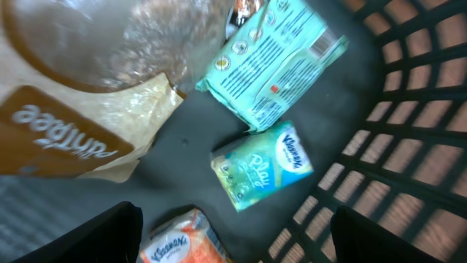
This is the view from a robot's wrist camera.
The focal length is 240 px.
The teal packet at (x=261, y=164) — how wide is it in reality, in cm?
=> Maybe 5.0 cm.
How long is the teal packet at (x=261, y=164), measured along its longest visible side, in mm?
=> I'd guess 70 mm.
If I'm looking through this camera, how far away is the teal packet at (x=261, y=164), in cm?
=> The camera is 18.7 cm from the teal packet at (x=261, y=164).
